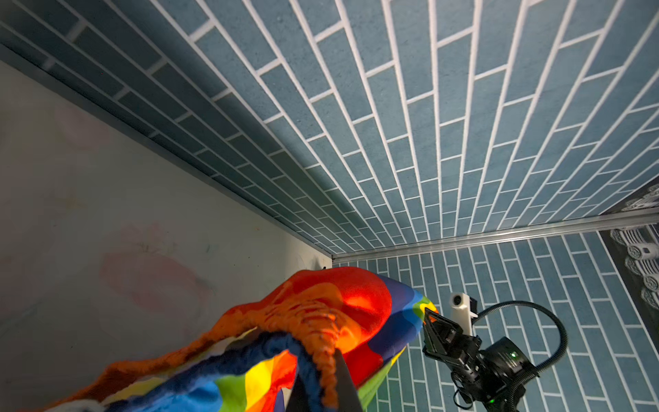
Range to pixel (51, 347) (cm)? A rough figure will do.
25 cm
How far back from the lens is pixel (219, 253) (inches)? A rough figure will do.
18 in
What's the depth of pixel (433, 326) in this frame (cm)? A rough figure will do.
43 cm
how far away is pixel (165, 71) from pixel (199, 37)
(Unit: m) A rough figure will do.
0.07 m
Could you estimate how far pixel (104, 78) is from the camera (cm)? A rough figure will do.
30 cm
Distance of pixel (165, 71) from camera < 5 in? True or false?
false
